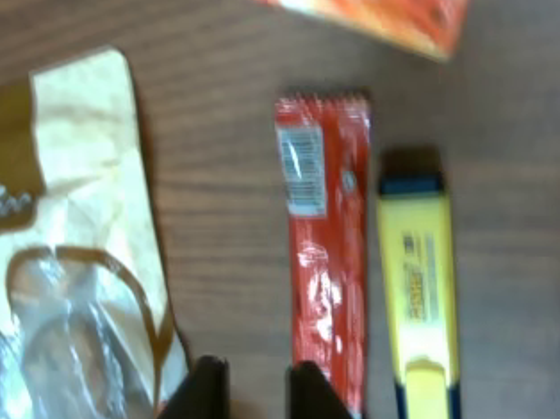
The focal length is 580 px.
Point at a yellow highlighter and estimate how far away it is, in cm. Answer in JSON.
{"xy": [416, 243], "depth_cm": 20.6}
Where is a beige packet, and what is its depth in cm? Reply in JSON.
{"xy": [8, 177], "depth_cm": 24.2}
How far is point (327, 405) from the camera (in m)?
0.07
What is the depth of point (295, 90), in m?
0.22
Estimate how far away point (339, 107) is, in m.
0.21
